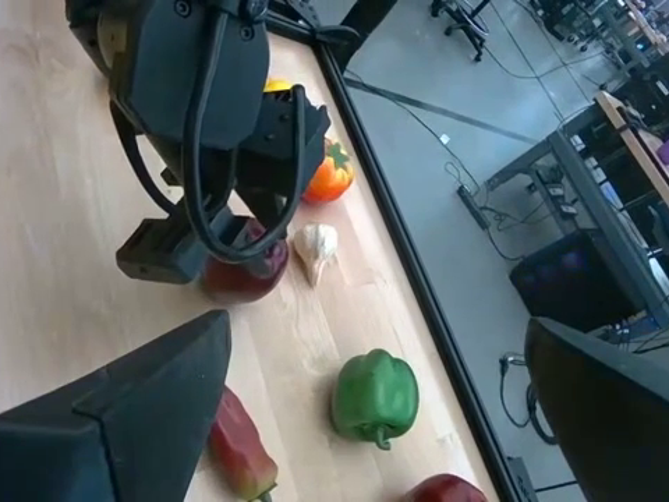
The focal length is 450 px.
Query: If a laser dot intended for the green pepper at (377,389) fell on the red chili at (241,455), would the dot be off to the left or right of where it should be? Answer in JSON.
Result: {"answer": "left"}
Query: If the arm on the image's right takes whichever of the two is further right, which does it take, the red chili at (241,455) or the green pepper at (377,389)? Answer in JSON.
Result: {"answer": "the green pepper"}
